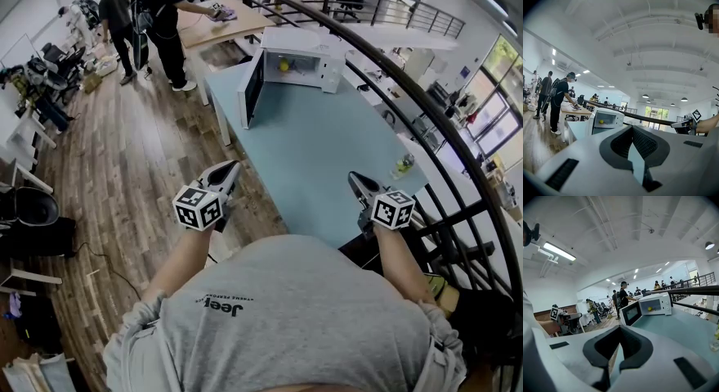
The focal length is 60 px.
Who's closer to the camera, the corn located at x=601, y=121 or the point at x=664, y=81?
=> The corn located at x=601, y=121
Which object, the point at x=615, y=48 or the point at x=593, y=59, has more distance to the camera?
=> The point at x=615, y=48
what depth is the point at x=583, y=65 at
I need it in m. Round it.
=> 1.7 m
If I'm looking through this camera, how far away is the point at x=659, y=90? I need it in m. Round it.
=> 4.4 m
Is the point at x=676, y=110 further back in the scene than the point at x=624, y=113?
=> Yes
